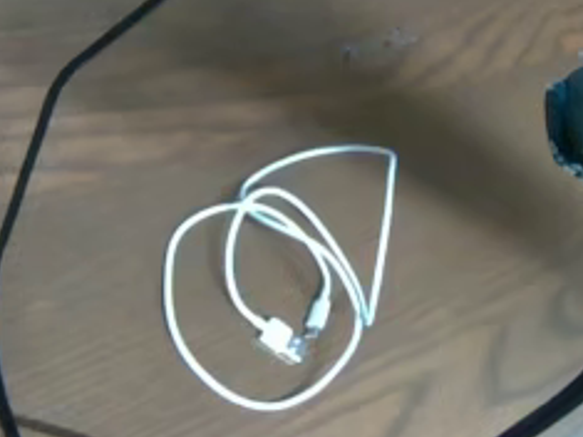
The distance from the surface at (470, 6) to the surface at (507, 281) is 10 in.
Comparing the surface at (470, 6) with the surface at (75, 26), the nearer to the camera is the surface at (75, 26).
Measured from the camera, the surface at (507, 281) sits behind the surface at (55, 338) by 7 in.
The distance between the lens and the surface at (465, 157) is 23 in.
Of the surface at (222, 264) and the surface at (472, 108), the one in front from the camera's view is the surface at (222, 264).
